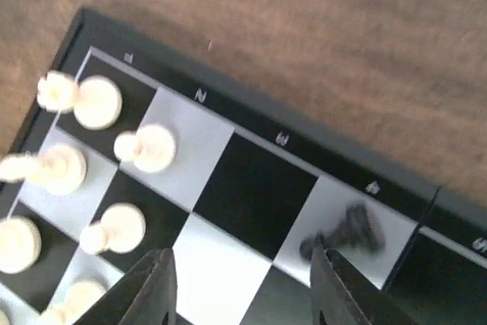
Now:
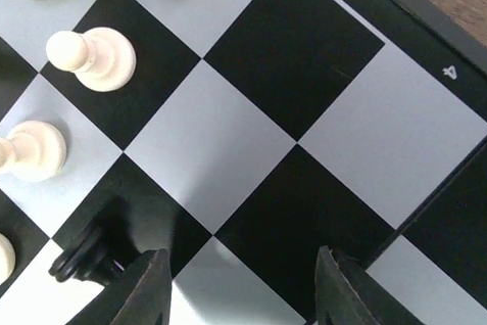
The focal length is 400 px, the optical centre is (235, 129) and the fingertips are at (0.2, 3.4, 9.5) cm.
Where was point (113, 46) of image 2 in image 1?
[126, 219]
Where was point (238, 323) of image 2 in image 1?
out of view
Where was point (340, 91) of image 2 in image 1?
[295, 218]
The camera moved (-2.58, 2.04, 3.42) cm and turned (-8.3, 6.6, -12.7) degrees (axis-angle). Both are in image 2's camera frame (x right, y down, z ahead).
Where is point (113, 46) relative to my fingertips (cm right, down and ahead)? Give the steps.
Match in image 1: (126, 219)
Lens distortion: small
With the camera's turn undone = (126, 219) rotated by (8.3, -6.6, 12.7) degrees = (66, 131)
Disparity in y = 131 - 46 = 85 px
Pixels from centre = 131 - 129 = 2 px
Depth = (focal length * move down - pixels from centre * move ahead) / disparity = (400 * 2.04 - 2 * 3.42) / 85 = (816 - 6.84) / 85 = 809.16 / 85 = 9.5 cm
Right of the camera = (x - centre x) * depth / focal length = (113 - 235) * 9.5 / 400 = -2.9 cm
Down from the camera = (y - centre y) * depth / focal length = (46 - 129) * 9.5 / 400 = -2.0 cm
Offset = (right, down, depth) - fingertips = (-2.9, -2.0, 9.5) - (0.2, 3.4, 9.5) = (-3.1, -5.4, 0.0) cm
Would the fingertips close on that exact spot? no
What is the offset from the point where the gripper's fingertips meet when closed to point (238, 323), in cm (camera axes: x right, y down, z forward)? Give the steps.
Match in image 1: out of view, so can't triangulate
Estimated depth: about 10.1 cm
Right of the camera = (x - centre x) * depth / focal length = (238 - 235) * 10.1 / 400 = 0.1 cm
Down from the camera = (y - centre y) * depth / focal length = (323 - 129) * 10.1 / 400 = 4.9 cm
Offset = (right, down, depth) - fingertips = (0.1, 4.9, 10.1) - (0.2, 3.4, 9.5) = (-0.1, 1.5, 0.6) cm
Would the fingertips close on that exact spot? maybe
